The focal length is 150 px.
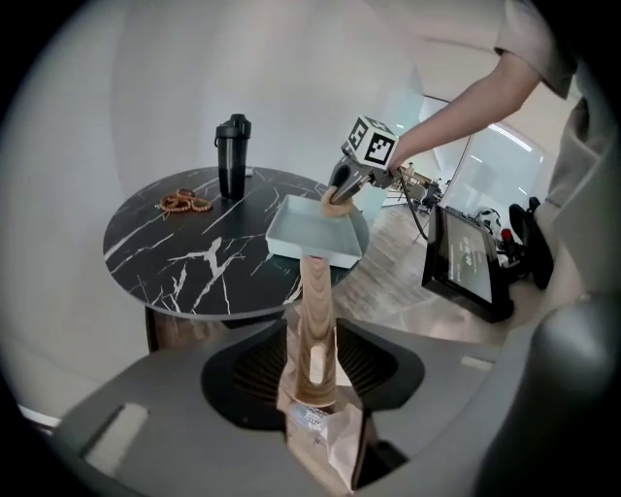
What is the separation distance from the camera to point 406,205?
357.6 centimetres

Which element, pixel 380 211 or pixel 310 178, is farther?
pixel 380 211

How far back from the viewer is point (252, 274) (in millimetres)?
206

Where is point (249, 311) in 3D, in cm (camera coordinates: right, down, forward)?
(-7.3, 7.7, 16.4)

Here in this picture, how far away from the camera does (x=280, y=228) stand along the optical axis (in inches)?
12.11

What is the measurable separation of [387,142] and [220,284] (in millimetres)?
345

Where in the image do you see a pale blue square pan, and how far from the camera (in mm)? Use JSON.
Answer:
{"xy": [315, 232], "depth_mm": 326}

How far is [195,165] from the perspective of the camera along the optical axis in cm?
62.9

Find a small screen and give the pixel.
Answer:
(466,263)

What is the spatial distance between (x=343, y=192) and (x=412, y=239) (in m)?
2.384

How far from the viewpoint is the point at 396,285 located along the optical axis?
49.81 inches

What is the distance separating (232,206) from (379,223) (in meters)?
2.334

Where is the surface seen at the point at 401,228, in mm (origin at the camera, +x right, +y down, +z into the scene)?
(1579, -345, 2296)

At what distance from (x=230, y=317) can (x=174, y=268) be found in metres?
0.122

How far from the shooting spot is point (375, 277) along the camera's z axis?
1.304 metres

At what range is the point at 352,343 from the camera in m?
0.075

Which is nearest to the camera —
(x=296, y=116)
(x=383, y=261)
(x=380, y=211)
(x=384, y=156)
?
(x=384, y=156)

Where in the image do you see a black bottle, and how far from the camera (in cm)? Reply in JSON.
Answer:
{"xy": [231, 156], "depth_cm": 30.3}

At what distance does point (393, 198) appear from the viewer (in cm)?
311.5

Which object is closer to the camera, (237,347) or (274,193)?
(237,347)
